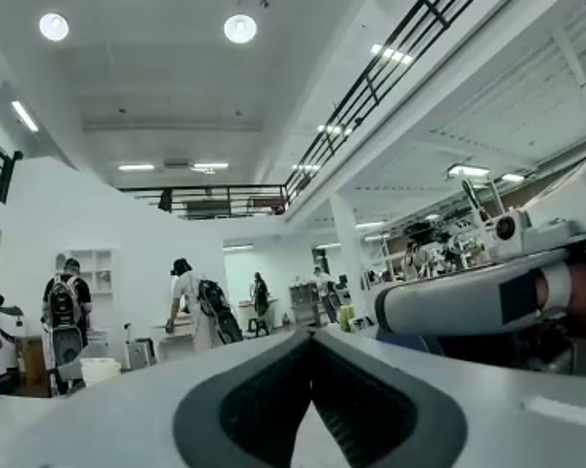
How far is it from the surface at [432, 67] over to the surface at [449, 86]? Answer in a sentence.
Measured in 3D, the distance from the surface at [432, 67] to the surface at [449, 86] is 0.26 m.
Can you tell how far the surface at [449, 86] is from the camera? Answer in a sentence.
Seen from the camera, the surface at [449, 86] lies at a depth of 1.69 m.
At what distance from the camera does the surface at [160, 147] appear? Answer in a sentence.
The image puts the surface at [160, 147] at a depth of 6.93 m.
Work out whether the surface at [179, 167] or the surface at [312, 46] is the more distant one. Answer in a sentence.
Ranking the surface at [179, 167] and the surface at [312, 46] by depth, the farther comes out as the surface at [179, 167].
Which of the surface at [432, 67] and the surface at [341, 159] is at the front, depth-wise? Answer in a sentence.
When the surface at [432, 67] and the surface at [341, 159] are compared by distance to the camera, the closer is the surface at [432, 67].
How far into the scene is the surface at [140, 24], counting from the camera? Answer in a sentence.
The estimated depth of the surface at [140, 24] from the camera is 3.25 m.
